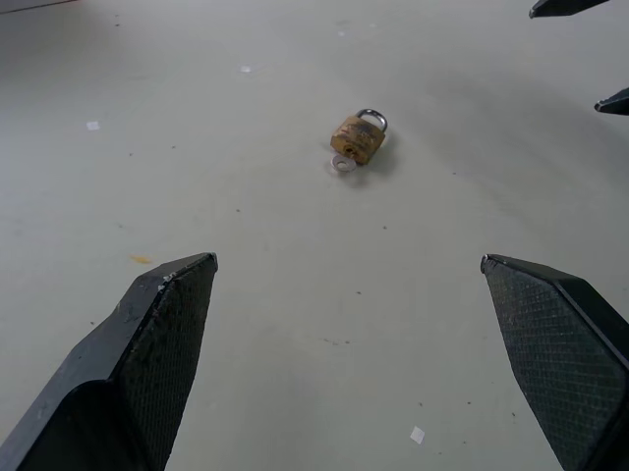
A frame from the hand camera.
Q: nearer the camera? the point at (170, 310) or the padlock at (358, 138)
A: point at (170, 310)
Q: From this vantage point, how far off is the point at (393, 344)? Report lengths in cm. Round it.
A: 15
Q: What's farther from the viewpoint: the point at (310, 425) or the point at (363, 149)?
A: point at (363, 149)
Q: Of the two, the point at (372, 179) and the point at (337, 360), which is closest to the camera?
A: point at (337, 360)
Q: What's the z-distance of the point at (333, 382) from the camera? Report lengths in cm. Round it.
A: 13
